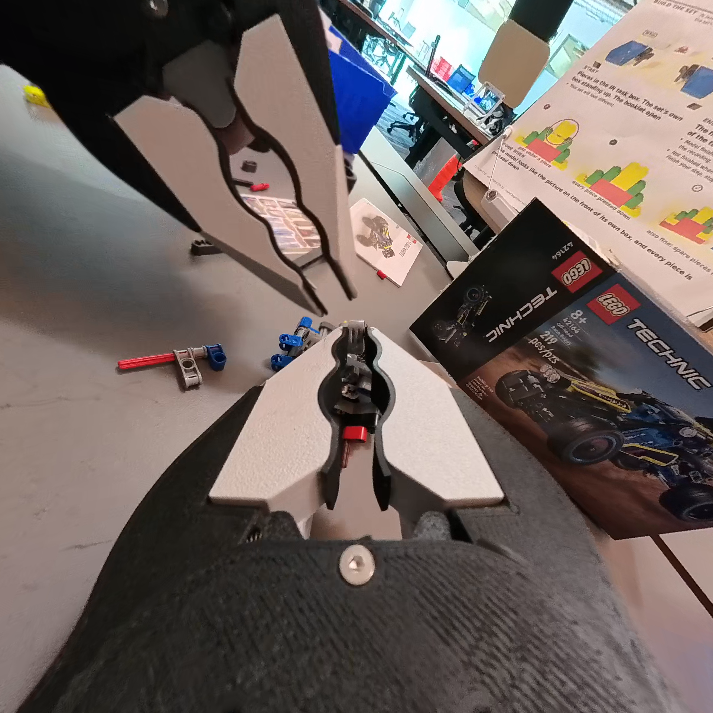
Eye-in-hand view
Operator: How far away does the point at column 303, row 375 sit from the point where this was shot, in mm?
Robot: 99 mm
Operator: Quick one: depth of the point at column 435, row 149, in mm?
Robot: 2375 mm
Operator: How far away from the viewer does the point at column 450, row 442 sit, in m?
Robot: 0.076 m
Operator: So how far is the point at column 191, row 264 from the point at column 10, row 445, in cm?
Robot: 13.5 cm
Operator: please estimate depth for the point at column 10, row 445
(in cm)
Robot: 11.3 cm
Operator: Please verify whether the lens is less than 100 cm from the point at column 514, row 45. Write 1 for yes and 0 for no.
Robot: 0
